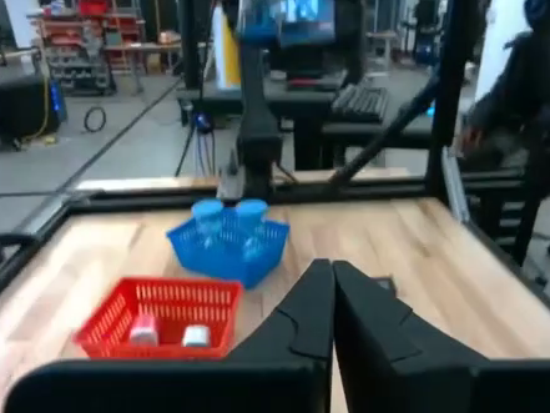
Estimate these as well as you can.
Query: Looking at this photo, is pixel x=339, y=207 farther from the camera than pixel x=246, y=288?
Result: yes
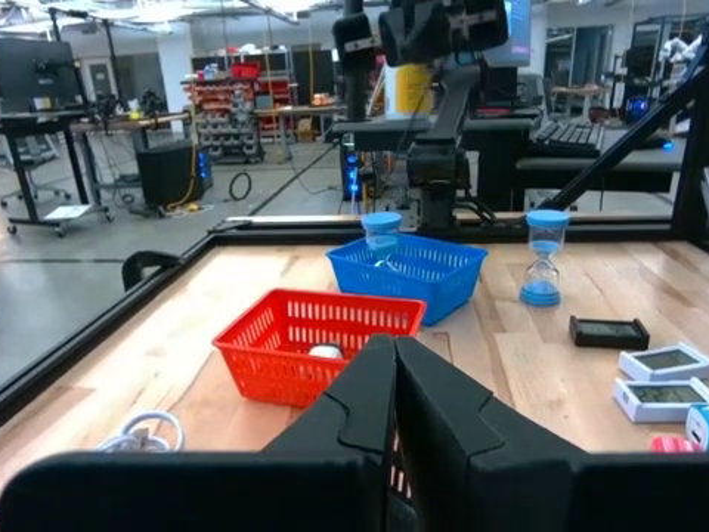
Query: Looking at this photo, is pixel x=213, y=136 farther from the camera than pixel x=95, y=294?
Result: yes
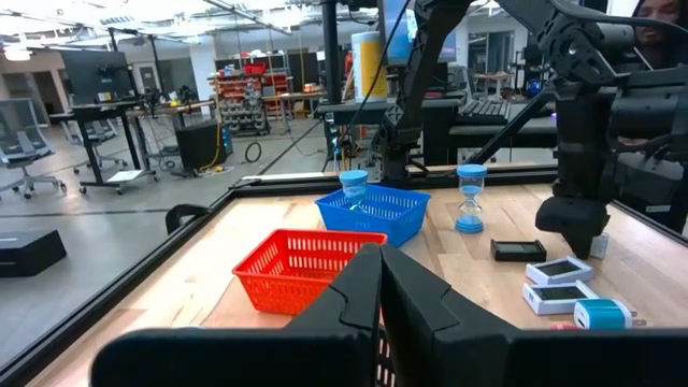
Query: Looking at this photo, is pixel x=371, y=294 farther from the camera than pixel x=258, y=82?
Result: no
